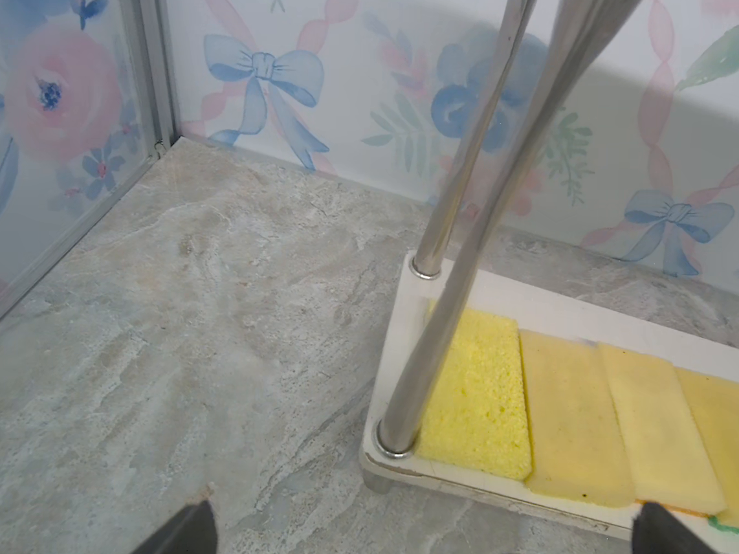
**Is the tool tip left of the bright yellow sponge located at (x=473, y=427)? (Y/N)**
Y

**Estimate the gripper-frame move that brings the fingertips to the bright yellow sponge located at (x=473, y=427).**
right: 37 millimetres, down: 123 millimetres, forward: 154 millimetres

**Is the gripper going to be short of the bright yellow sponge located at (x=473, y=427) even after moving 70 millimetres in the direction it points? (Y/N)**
Y

